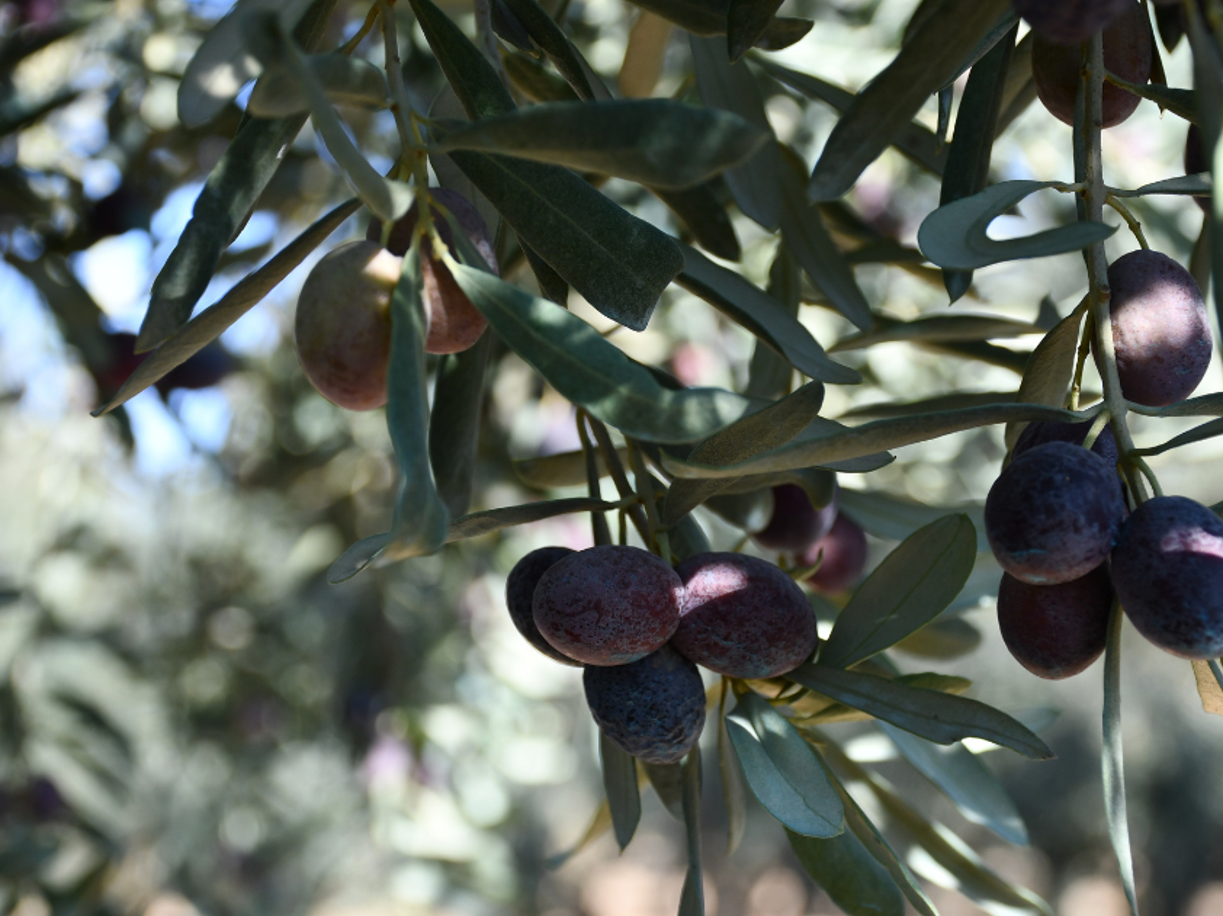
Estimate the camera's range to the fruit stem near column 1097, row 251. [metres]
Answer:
Roughly 0.226 m.
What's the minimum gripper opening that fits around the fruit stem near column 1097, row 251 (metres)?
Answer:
Roughly 0.002 m.
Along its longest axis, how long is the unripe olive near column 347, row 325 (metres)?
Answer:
Roughly 0.023 m.
